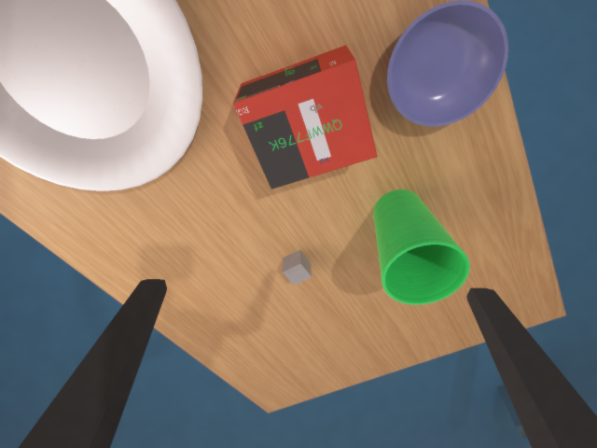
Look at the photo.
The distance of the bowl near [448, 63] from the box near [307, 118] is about 14.7 cm.
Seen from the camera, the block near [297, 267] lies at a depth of 44.9 cm.
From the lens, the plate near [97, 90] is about 34.2 cm away.
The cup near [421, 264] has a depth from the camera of 39.8 cm.
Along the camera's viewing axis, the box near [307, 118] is 30.3 cm out.
